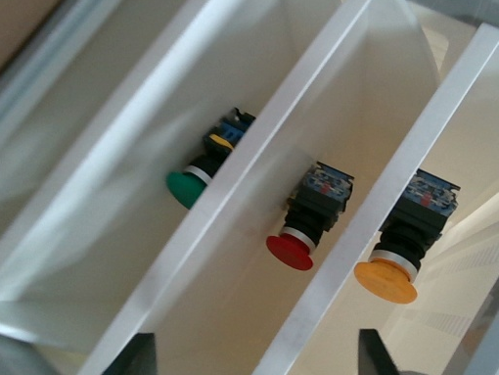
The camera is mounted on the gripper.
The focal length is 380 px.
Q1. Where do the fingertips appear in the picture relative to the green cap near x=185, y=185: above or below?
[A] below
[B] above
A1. [A]

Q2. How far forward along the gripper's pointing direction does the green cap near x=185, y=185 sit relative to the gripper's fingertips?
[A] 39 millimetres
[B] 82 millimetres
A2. [B]

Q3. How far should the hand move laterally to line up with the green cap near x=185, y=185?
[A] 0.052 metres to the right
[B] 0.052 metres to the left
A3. [B]

